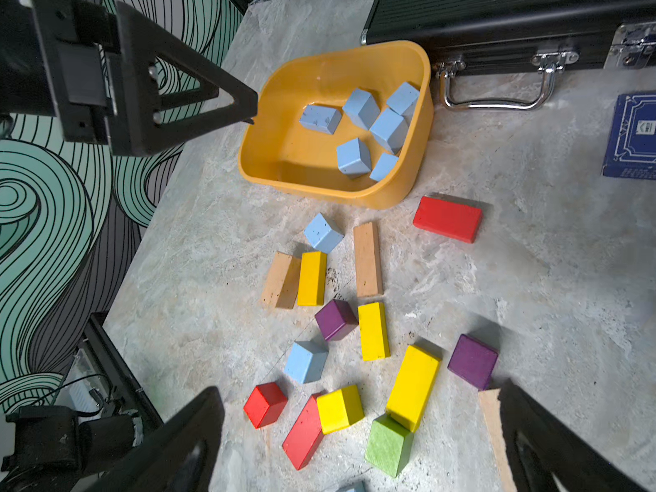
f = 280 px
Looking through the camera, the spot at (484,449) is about 22 centimeters away.
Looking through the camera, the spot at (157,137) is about 17 centimeters away.
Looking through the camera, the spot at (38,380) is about 62 centimeters away.
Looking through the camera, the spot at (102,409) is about 49 centimeters away.
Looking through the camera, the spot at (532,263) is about 23 centimeters away.
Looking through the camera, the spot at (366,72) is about 34 centimeters away.
